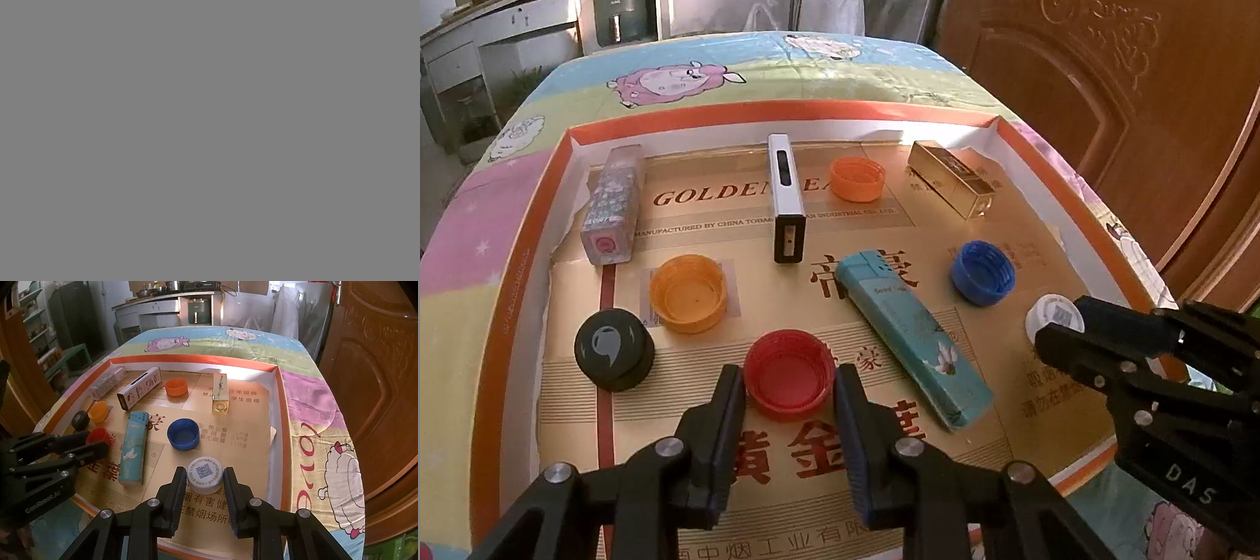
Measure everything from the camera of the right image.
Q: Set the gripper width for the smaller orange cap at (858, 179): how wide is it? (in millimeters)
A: About 30 millimeters
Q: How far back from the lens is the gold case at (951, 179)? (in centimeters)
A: About 19.4 centimeters
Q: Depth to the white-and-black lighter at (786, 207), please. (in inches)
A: About 5.7 inches
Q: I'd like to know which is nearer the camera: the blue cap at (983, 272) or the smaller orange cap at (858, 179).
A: The blue cap
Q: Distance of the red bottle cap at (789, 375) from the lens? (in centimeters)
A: About 12.5 centimeters
